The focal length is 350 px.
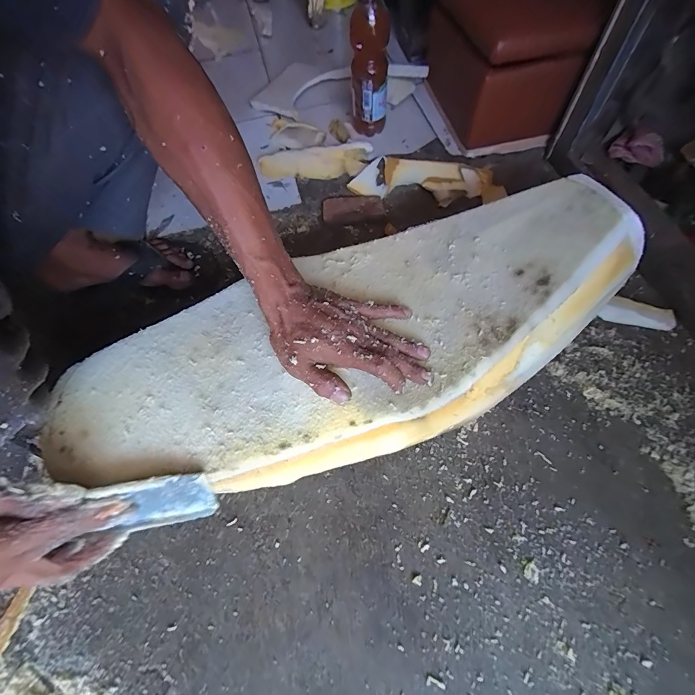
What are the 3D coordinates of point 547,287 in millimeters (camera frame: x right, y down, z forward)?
(223, -67, 386)

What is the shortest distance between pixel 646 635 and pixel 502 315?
1.167 feet

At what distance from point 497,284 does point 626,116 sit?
470mm

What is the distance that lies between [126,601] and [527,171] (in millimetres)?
911

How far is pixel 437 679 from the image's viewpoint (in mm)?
349

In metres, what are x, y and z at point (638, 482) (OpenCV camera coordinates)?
(0.349, 0.163, 0.417)

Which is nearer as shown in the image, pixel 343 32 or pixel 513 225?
pixel 513 225

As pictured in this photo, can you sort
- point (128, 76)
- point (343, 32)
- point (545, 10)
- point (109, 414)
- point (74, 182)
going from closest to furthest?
point (128, 76) → point (109, 414) → point (74, 182) → point (545, 10) → point (343, 32)

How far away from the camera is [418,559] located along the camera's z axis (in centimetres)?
39.5

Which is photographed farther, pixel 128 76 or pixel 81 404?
pixel 81 404

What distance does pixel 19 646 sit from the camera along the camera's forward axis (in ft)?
1.23

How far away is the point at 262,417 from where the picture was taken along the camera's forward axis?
0.34m

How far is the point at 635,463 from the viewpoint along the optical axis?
427 mm

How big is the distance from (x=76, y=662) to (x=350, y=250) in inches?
21.78

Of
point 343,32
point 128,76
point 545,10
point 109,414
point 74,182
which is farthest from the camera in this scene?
point 343,32

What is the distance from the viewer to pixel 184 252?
1.980 feet

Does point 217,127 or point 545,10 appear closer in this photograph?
point 217,127

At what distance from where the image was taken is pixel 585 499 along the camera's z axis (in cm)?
41.1

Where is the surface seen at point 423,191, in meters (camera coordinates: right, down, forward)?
(0.142, -0.290, 0.647)

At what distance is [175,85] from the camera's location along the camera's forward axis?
27.6 cm

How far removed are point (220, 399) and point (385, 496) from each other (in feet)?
0.76

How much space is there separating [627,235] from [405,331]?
271 millimetres

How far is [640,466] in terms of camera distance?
0.43 m
